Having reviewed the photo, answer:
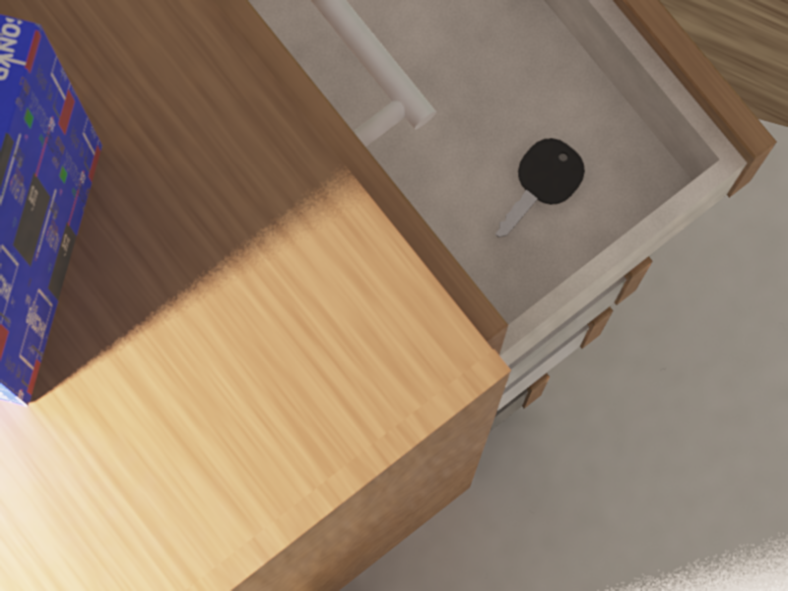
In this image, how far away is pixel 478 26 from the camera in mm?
1098

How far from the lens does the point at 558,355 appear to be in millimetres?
1218

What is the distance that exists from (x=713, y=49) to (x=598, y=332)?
0.237 meters

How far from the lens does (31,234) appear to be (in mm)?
810

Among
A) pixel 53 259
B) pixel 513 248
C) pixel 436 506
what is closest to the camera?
pixel 53 259

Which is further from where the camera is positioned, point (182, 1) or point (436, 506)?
point (436, 506)

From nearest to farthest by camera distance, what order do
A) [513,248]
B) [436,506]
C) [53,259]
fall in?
[53,259] → [513,248] → [436,506]

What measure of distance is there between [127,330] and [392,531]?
356 mm

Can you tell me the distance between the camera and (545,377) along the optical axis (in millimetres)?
1272

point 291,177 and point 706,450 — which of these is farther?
point 706,450

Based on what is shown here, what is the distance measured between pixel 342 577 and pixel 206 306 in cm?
39.8

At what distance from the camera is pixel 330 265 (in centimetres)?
89.5

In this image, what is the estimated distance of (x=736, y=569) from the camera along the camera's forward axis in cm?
134.6

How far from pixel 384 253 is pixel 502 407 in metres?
0.400

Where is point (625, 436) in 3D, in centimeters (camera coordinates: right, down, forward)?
(12.8, 7.8, 135.8)

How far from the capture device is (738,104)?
3.321 ft

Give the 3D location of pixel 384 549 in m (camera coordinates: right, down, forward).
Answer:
(-0.005, 0.135, 1.301)

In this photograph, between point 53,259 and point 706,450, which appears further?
point 706,450

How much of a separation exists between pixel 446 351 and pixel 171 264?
10.5cm

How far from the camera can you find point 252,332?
35.07 inches

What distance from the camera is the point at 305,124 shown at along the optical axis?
2.965 feet

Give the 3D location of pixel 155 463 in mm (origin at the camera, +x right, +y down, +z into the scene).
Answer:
(-86, 60, 883)

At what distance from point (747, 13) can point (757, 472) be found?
26.3 centimetres
